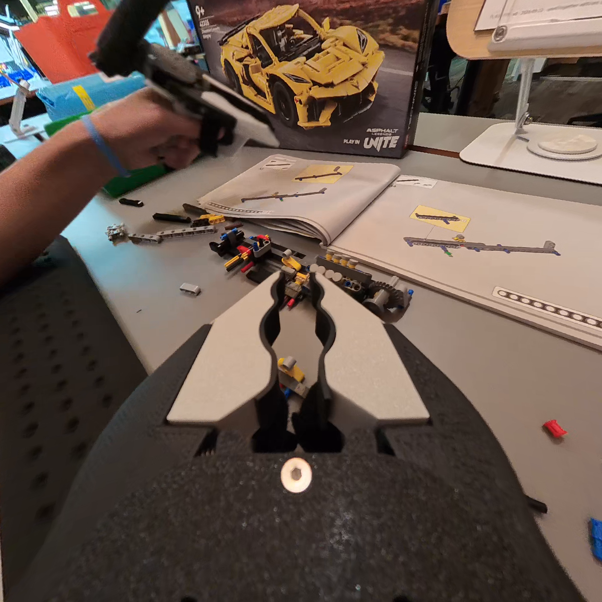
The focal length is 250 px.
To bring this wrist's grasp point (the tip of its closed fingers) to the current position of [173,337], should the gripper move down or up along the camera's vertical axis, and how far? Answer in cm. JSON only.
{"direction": "down", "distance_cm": 5.0}

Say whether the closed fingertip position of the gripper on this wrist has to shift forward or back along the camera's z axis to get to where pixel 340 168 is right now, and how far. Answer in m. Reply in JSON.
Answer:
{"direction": "forward", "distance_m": 0.255}

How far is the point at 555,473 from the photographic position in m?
0.140

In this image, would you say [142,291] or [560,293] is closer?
[560,293]

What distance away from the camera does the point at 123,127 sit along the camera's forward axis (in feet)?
0.925

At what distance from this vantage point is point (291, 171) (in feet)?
1.437

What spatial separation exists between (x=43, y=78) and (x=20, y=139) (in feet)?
9.759

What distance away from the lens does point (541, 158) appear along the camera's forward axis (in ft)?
1.133

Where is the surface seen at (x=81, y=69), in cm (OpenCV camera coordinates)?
(-85.1, -89.9, 98.0)

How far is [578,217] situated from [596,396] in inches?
8.12

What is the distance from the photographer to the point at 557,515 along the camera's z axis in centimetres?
13.0

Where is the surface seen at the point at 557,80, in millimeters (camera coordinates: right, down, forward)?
(2466, -2125, 2430)

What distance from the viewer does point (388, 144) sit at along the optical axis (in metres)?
0.406

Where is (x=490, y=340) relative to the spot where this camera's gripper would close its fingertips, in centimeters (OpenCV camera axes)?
(14.7, 4.5, 4.3)

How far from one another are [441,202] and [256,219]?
237 mm

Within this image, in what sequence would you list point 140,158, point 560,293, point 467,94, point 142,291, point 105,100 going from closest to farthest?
point 560,293, point 142,291, point 140,158, point 105,100, point 467,94

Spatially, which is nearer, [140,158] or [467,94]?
[140,158]

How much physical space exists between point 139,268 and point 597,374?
0.441 m

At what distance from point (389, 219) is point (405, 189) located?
74mm

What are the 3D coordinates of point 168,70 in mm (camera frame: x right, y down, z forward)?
(-134, -234, 256)

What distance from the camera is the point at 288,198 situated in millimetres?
365

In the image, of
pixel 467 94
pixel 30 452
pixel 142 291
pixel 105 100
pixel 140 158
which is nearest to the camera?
pixel 30 452

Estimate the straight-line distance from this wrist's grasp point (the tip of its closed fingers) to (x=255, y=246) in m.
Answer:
0.128

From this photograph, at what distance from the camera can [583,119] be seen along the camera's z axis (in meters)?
1.623

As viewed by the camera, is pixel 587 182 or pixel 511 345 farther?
pixel 587 182

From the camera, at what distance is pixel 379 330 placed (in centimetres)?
9.2

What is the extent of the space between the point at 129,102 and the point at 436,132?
0.480 meters
